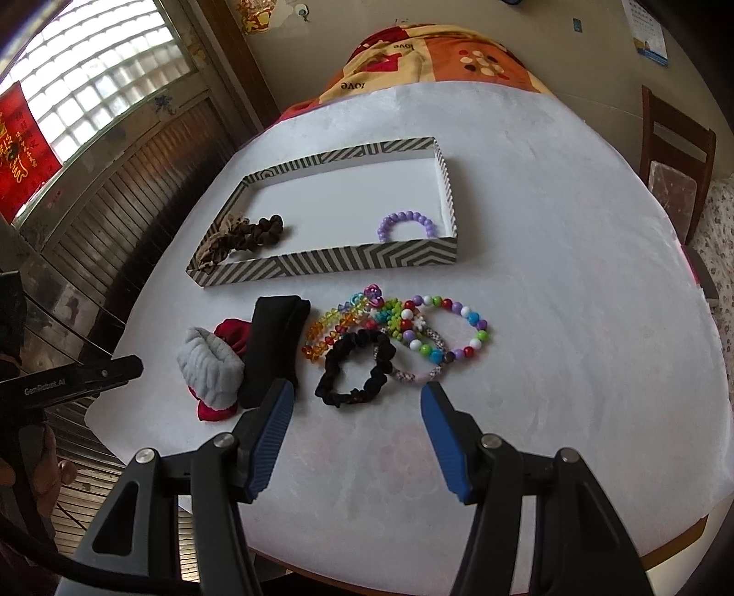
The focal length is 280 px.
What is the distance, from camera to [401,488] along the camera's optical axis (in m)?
0.171

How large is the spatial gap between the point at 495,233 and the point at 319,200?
0.790 ft

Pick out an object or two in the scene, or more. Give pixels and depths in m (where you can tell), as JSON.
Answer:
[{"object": "purple bead bracelet", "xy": [406, 225]}, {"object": "black scrunchie", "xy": [356, 369], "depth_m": 0.231}, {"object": "patterned cloth", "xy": [413, 55]}, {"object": "wooden chair", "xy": [675, 151]}, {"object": "white headband", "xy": [211, 367], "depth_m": 0.208}, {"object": "striped tray", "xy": [321, 265], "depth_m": 0.283}]

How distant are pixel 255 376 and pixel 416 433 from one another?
0.138 m

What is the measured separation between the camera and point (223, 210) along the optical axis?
0.390m

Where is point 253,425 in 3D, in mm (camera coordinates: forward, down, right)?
(84, 37, -33)

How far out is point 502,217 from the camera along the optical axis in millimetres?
276

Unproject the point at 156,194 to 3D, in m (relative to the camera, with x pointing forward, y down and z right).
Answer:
(0.501, -0.282, -0.468)

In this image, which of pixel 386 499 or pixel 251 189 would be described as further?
pixel 251 189

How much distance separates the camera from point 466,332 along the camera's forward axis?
22.1 cm

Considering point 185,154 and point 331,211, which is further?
point 185,154

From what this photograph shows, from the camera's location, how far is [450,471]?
0.072 meters

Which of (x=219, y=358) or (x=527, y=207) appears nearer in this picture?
(x=219, y=358)

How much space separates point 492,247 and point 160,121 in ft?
2.466

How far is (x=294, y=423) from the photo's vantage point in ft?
0.718

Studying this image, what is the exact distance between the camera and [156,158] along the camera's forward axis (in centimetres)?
47.0

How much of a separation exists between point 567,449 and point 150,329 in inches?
18.50

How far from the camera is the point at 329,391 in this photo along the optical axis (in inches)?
8.45
